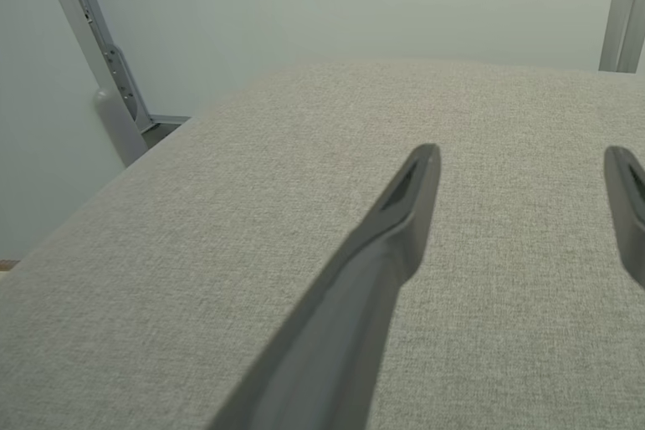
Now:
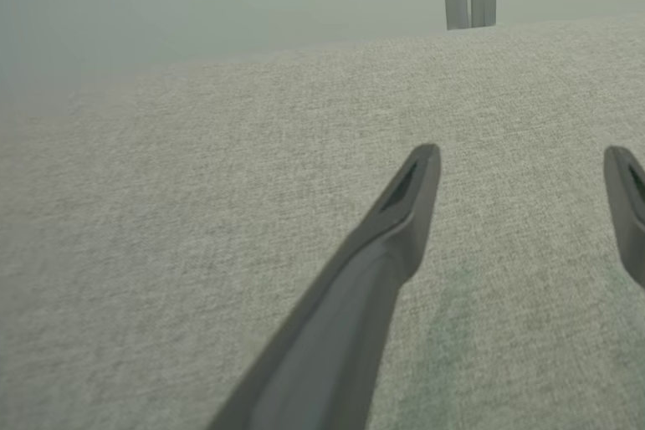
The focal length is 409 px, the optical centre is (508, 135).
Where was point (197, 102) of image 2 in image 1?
[493, 84]
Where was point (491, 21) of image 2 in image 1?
[632, 71]
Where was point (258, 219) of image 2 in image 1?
[540, 134]
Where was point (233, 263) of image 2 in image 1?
[536, 146]
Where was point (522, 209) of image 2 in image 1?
out of view
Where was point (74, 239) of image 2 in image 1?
[466, 125]
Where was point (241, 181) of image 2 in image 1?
[528, 120]
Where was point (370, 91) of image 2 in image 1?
[579, 95]
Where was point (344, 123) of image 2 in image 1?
[569, 107]
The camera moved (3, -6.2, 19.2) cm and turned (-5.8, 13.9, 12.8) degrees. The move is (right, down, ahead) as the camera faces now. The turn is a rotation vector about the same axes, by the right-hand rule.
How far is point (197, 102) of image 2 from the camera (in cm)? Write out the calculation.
Same point in image 1: (493, 84)
Lens distortion: too large to triangulate
Depth ≈ 20.8 cm
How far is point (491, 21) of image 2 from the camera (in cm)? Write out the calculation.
Same point in image 1: (632, 71)
Lens distortion: small
With the camera's turn undone = (632, 71) rotated by (5.8, -13.9, -12.8) degrees = (510, 16)
Parallax in x = 510 − 491 = 19 px
Pixels from centre = 510 − 508 = 2 px
Depth = (focal length × move right − pixels from centre × move ahead) ÷ parallax = (409 × 3 − 2 × 19.2) ÷ 19 = (1227 − 38.4) ÷ 19 = 1188.6 ÷ 19 = 62.6 cm
